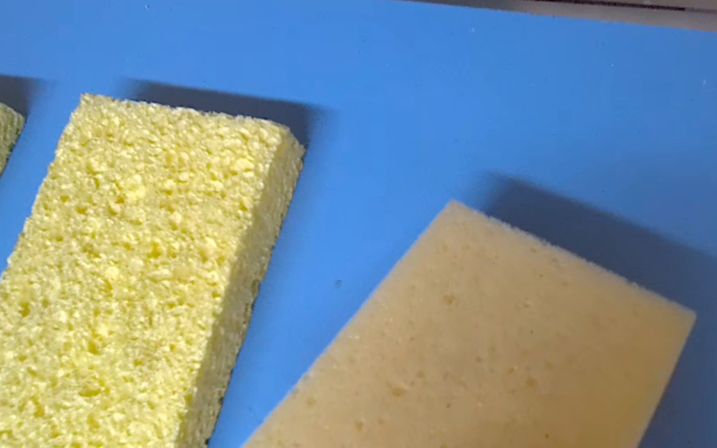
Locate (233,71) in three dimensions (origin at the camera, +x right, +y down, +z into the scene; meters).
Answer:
(-0.039, -0.047, 0.235)

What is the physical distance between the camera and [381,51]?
0.216 metres

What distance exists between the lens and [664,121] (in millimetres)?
170

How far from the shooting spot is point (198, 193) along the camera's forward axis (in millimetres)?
197

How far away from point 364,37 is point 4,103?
12.9 centimetres

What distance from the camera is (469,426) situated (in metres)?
0.117

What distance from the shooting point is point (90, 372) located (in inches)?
7.27

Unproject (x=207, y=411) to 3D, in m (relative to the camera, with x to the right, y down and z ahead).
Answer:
(-0.041, 0.050, 0.178)

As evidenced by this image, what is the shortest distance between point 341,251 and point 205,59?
9.3cm

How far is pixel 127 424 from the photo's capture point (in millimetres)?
174

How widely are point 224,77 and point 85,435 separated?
4.69 inches

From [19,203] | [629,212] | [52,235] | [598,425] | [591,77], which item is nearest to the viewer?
[598,425]

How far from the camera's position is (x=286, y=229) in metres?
0.200

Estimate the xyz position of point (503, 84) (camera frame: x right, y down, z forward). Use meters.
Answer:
(0.048, -0.041, 0.195)

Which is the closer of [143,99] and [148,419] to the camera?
[148,419]

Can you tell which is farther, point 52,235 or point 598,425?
point 52,235

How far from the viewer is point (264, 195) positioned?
0.631 feet

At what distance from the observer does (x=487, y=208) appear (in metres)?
0.179

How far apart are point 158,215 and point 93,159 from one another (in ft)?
0.107

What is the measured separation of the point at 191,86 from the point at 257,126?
0.161ft

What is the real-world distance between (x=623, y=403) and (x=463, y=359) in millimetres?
35

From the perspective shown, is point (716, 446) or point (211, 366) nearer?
point (716, 446)

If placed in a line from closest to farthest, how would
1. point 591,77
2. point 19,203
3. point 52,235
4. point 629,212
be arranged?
point 629,212 → point 591,77 → point 52,235 → point 19,203
